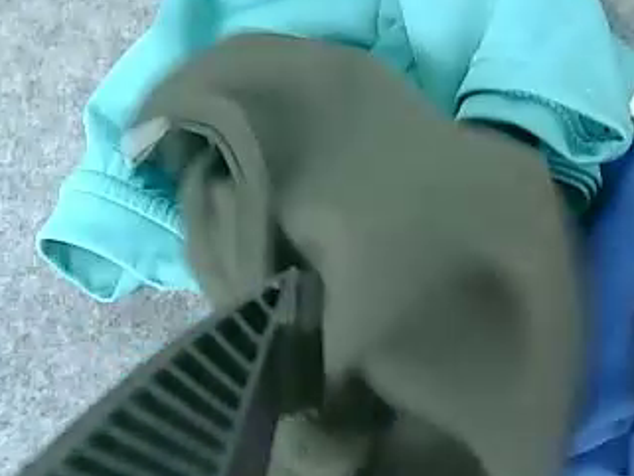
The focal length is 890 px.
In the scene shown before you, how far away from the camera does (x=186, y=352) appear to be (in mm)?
111

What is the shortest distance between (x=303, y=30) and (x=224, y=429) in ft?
0.823

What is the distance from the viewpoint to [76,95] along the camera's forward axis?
35.5 cm

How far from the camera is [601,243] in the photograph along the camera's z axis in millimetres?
259

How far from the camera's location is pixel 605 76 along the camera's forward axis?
269 millimetres

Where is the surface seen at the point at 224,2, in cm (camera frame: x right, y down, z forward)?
(-3.6, -9.0, 33.9)

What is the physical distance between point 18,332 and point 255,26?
0.143 m

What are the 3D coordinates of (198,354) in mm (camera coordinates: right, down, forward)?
(-14, 14, 110)

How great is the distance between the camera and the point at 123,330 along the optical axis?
0.335 meters

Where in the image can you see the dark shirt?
[413, 190]

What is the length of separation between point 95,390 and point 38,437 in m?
0.025

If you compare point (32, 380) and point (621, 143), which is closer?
point (621, 143)

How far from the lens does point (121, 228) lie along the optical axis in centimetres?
28.4

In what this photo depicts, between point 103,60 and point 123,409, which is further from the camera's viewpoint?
point 103,60

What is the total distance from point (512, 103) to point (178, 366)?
177mm

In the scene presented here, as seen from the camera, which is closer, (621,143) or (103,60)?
(621,143)

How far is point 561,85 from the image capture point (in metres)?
0.261

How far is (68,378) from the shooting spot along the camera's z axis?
13.17 inches
